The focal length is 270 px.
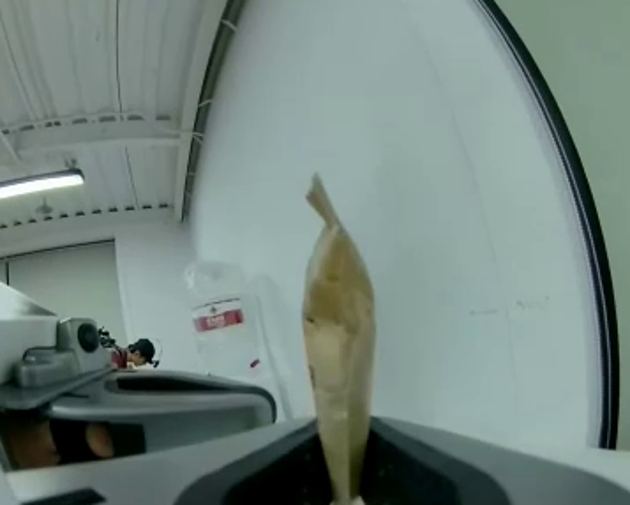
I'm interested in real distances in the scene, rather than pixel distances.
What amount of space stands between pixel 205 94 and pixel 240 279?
1.64 meters

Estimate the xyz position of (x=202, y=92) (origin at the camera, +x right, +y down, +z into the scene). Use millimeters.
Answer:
(-879, -1223, 1897)

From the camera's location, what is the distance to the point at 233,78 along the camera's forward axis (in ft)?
4.54

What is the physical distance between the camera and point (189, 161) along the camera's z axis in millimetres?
2763

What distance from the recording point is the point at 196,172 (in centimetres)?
285.7

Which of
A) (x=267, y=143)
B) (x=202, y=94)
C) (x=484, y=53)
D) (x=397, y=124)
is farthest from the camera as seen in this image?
(x=202, y=94)

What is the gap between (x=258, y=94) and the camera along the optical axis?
40.54 inches

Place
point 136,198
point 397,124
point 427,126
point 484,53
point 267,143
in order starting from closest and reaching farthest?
point 484,53 → point 427,126 → point 397,124 → point 267,143 → point 136,198

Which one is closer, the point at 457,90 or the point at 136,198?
the point at 457,90

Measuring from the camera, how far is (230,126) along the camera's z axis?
1444 millimetres

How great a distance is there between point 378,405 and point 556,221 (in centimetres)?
48.0

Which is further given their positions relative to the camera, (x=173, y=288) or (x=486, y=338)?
(x=173, y=288)

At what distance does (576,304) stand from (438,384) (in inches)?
9.69

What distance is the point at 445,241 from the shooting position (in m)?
0.35

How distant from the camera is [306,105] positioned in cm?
69.6

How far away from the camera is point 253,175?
3.645 feet

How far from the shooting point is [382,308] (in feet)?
1.58

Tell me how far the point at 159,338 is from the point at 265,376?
3.29 m

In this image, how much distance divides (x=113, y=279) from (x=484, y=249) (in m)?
4.49

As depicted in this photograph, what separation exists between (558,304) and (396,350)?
0.29 metres

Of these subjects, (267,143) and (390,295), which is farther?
(267,143)

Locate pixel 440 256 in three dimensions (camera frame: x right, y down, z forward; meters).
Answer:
(0.183, 0.003, 0.365)

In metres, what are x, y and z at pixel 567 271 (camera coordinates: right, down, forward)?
(0.268, 0.012, 0.211)
